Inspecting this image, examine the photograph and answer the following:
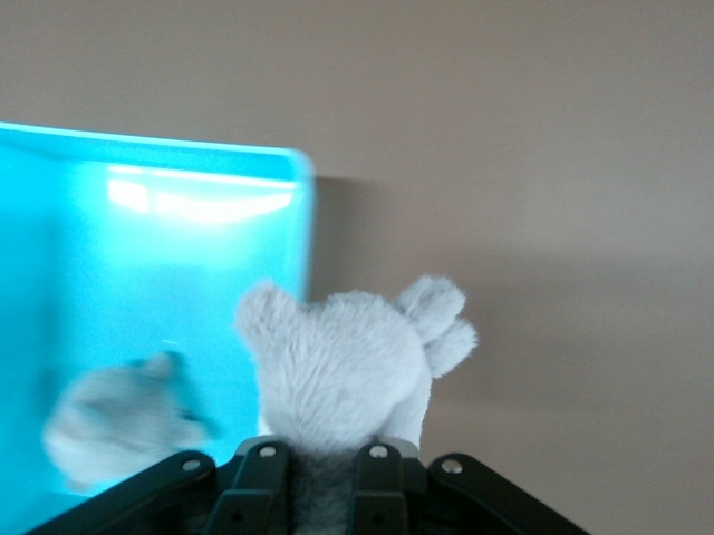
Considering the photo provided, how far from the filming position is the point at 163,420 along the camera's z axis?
0.336m

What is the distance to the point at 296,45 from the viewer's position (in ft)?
1.122

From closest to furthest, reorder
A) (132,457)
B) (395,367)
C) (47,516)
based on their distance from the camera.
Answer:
(395,367)
(132,457)
(47,516)

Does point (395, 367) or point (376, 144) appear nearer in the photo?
point (395, 367)

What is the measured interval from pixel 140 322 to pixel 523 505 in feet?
1.171

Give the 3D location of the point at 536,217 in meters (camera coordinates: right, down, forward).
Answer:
(0.144, -0.045, 0.353)

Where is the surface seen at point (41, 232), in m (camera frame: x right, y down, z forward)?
(-0.263, -0.033, 0.353)

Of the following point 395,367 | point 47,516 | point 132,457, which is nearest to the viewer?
point 395,367

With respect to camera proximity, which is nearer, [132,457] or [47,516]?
[132,457]

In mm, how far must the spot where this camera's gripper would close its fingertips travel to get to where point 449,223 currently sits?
232

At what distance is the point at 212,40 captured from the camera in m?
0.343

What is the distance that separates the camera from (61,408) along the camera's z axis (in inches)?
12.08

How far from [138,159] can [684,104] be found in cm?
42.9

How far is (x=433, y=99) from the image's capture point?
0.345 meters

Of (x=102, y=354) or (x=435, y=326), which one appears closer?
(x=435, y=326)

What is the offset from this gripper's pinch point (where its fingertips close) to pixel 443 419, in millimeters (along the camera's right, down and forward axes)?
(82, 66, 211)

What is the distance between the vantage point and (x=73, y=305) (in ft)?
1.213

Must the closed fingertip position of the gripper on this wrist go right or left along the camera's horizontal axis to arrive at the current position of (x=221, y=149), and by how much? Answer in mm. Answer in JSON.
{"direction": "left", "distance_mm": 73}

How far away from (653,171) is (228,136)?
1.136 ft

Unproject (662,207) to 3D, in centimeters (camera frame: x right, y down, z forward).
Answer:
(24.6, -5.3, 35.0)

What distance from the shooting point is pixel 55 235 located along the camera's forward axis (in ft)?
1.190

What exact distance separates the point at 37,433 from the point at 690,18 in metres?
0.632

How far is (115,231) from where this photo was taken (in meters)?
0.362

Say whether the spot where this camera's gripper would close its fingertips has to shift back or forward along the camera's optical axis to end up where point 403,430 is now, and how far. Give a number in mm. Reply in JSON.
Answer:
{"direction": "back", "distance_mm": 25}

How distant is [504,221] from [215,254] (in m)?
0.242

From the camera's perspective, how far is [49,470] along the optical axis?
0.385 m

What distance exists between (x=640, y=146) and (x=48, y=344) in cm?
52.4
